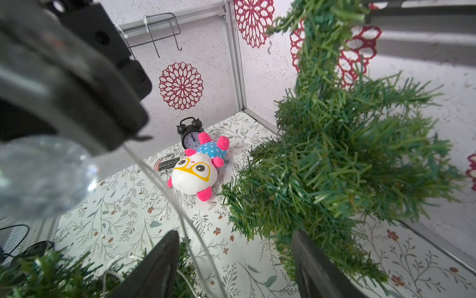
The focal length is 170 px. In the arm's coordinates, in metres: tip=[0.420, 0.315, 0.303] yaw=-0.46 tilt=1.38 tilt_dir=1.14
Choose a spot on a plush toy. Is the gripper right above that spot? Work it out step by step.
Plush toy: pixel (195, 173)
Going straight down, the gripper lands: below the picture
Offset right in the picture ≈ -0.141 m
Offset up in the picture ≈ 0.256 m
Picture right, in the arm's axes = (cos(yaw), sin(yaw)) = (cos(-0.46), sin(-0.46)) = (0.896, -0.444)
Picture up, in the arm's axes = (-sin(yaw), cos(yaw)) = (0.444, 0.896)
Move = offset right * picture right + offset up * picture up = -0.141 * (0.896, -0.444) + 0.256 * (0.444, 0.896) = (-0.013, 0.292) m
Target = tip + move = (0.420, 0.315) + (-0.013, 0.292) = (0.407, 0.607) m
Distance to move = sqrt((-0.013)^2 + 0.292^2) = 0.292 m
Lined up (within 0.02 m)? 0.292 >= 0.02, so no
